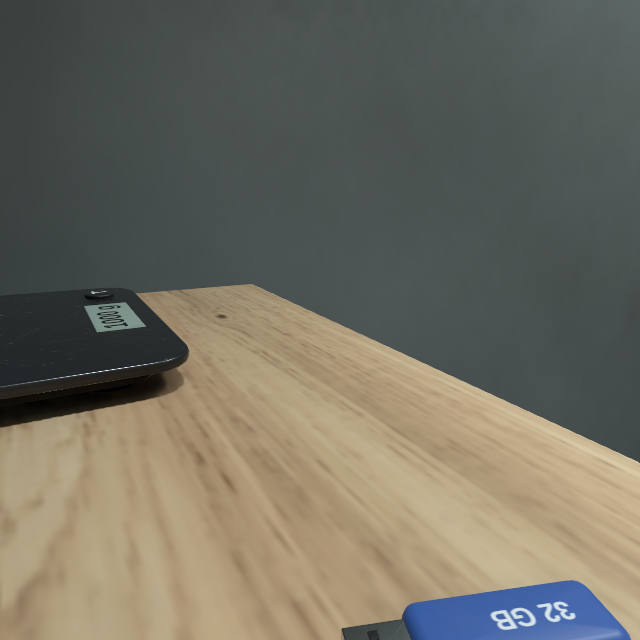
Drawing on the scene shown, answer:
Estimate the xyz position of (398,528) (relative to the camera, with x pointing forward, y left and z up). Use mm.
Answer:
(137, -22, -60)

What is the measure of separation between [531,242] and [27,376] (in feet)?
3.251

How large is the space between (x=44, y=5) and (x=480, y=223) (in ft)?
2.381

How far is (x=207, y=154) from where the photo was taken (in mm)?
611

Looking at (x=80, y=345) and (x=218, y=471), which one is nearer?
(x=218, y=471)

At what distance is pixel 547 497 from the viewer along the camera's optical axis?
15.3 centimetres

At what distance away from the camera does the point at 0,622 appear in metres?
0.104

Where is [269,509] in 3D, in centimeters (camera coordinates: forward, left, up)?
(14.3, 1.5, -5.7)

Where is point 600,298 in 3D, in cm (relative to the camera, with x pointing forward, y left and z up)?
(118.3, -69.2, 5.3)

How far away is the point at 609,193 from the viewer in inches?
43.01

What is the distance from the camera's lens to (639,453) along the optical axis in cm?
153.5

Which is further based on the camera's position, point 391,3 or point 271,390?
point 391,3

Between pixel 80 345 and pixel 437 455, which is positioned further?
pixel 80 345

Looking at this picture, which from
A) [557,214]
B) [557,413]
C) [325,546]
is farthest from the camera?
[557,413]

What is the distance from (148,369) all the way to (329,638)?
0.448ft

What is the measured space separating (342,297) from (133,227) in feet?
1.097

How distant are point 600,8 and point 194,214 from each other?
35.25 inches

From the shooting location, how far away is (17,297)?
311mm

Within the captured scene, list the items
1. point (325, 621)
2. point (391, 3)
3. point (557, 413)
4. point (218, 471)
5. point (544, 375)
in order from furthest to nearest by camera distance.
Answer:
point (557, 413) → point (544, 375) → point (391, 3) → point (218, 471) → point (325, 621)

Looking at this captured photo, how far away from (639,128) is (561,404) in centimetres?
67.0

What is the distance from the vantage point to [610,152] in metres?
1.056

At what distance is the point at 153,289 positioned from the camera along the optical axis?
61.8cm

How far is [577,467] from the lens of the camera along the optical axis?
0.170 meters
